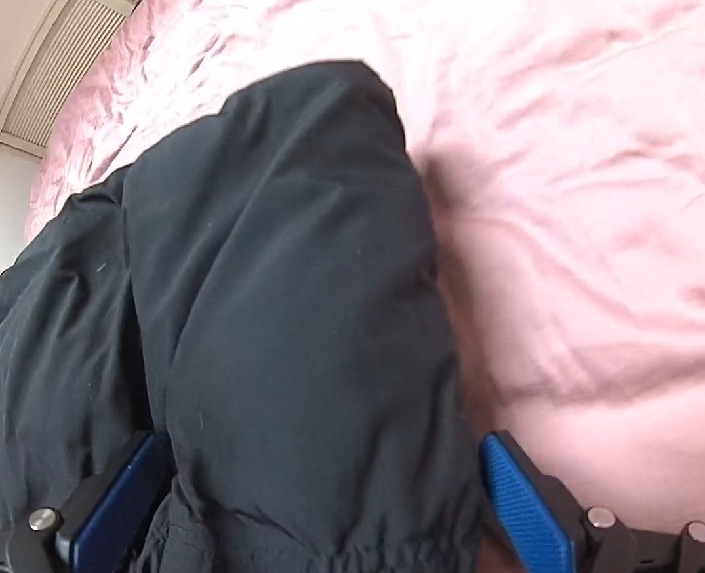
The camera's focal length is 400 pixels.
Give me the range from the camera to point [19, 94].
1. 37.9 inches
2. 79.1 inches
1. 37.9 inches
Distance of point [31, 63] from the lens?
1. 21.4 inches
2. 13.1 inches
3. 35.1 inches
3. 35.1 inches
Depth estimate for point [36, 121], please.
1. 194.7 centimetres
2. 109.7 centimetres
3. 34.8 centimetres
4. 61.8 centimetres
2. 109.7 centimetres
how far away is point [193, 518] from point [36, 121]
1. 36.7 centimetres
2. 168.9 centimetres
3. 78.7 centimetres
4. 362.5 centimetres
2. 168.9 centimetres
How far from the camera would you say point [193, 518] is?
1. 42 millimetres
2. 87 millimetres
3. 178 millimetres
2. 87 millimetres
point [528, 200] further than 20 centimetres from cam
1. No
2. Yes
1. No
